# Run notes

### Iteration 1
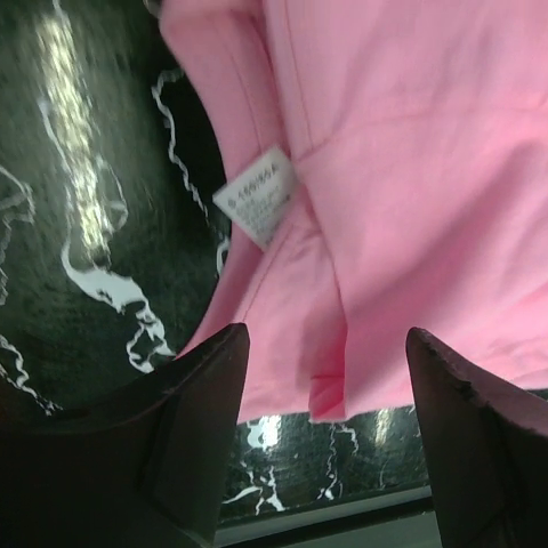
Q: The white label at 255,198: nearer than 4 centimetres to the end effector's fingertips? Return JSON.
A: {"value": false}

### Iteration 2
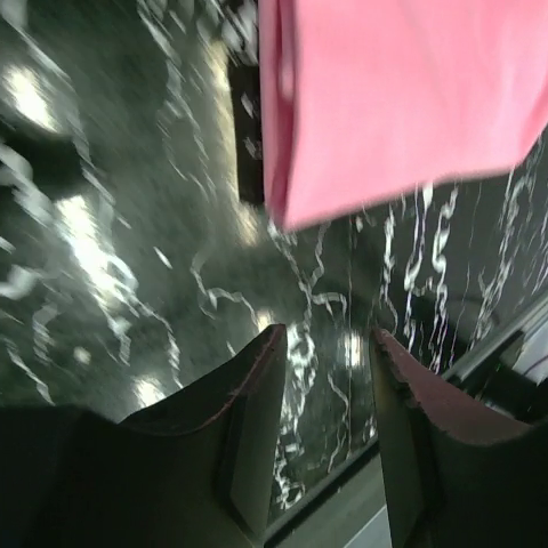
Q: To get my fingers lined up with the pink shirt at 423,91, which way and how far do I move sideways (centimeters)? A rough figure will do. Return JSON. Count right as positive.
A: {"right_cm": 5}
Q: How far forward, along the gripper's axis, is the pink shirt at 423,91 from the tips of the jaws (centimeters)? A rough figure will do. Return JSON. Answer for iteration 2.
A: {"value_cm": 17}
